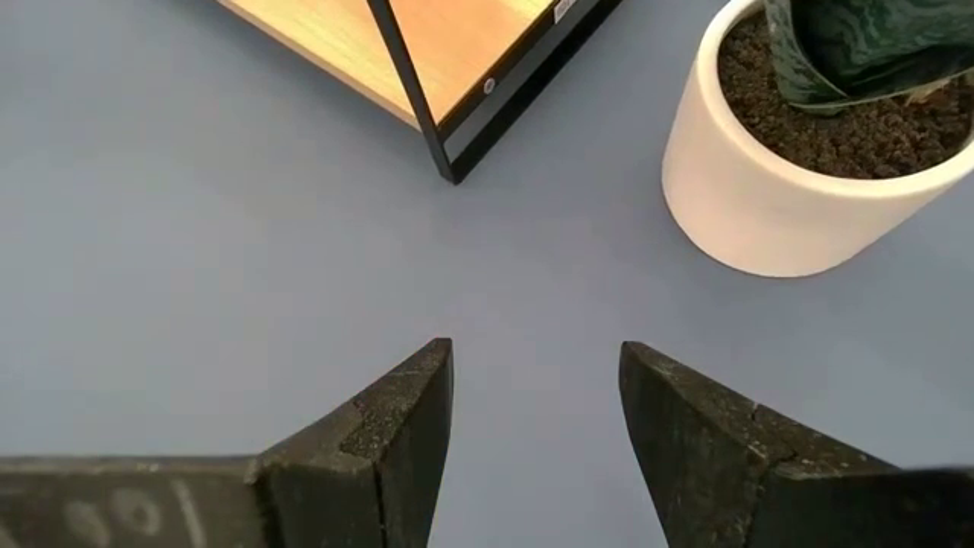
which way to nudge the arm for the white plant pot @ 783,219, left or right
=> Hmm, right.
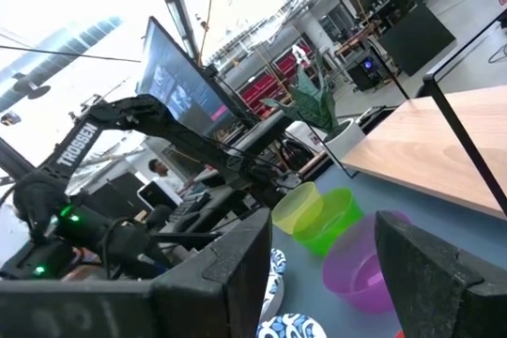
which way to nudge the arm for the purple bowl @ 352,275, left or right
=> Hmm, right.
